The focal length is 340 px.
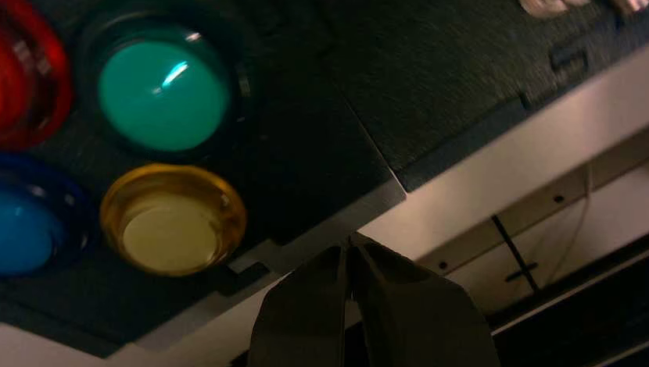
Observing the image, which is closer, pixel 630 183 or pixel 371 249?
pixel 371 249

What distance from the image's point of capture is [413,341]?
0.069 metres

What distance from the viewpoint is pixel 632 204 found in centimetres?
36.9

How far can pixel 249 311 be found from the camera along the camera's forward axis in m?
0.246

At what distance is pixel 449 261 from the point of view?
0.386 metres

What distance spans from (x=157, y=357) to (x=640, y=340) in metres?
0.355

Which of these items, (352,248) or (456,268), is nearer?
(352,248)

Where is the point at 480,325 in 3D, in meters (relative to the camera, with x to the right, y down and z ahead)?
(0.033, 0.030, 0.070)

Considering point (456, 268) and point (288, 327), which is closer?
point (288, 327)

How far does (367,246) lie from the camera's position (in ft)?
0.383

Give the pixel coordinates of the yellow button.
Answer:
[173,220]

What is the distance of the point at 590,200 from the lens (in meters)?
0.359

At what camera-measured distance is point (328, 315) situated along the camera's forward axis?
2.88 inches

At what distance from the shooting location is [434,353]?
0.224 ft

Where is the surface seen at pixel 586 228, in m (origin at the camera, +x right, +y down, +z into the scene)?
(0.295, 0.051, 0.377)

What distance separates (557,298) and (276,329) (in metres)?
0.301

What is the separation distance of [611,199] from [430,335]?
410mm
